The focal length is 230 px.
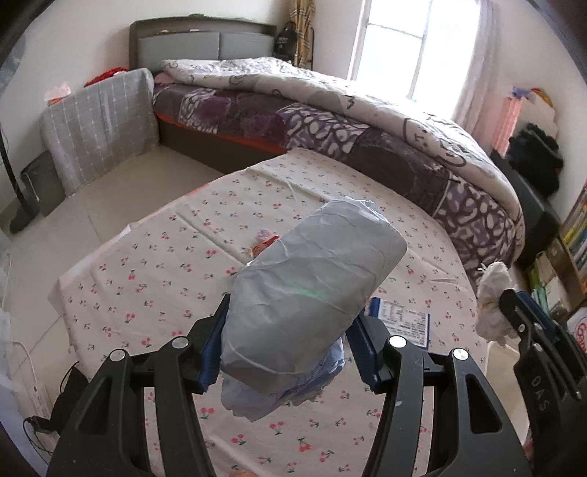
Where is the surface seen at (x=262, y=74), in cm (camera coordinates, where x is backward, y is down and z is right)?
(-71.2, -67.3, -10.7)

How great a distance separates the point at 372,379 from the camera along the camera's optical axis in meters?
0.064

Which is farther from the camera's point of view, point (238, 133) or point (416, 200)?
point (238, 133)

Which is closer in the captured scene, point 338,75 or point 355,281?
point 355,281

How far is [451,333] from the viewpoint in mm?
259

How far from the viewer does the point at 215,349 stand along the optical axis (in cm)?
7.8

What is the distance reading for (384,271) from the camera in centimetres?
7.9

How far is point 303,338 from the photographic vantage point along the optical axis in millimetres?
74

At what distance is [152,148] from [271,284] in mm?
1384

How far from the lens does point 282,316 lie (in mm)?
74

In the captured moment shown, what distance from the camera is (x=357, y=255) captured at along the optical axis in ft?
0.258

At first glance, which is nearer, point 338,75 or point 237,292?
point 237,292

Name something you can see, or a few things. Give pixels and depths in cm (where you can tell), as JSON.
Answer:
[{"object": "cherry-print cloth", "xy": [154, 279], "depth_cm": 27.0}, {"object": "printed blue-edged packet", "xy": [403, 320], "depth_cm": 25.5}, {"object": "grey checked cover", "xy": [99, 124]}]

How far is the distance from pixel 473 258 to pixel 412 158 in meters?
0.298

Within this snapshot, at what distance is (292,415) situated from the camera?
0.605ft

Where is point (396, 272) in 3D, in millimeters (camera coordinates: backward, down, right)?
(-328, 46, 169)

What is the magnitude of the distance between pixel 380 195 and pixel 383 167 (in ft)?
0.314

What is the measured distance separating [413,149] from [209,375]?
0.634m
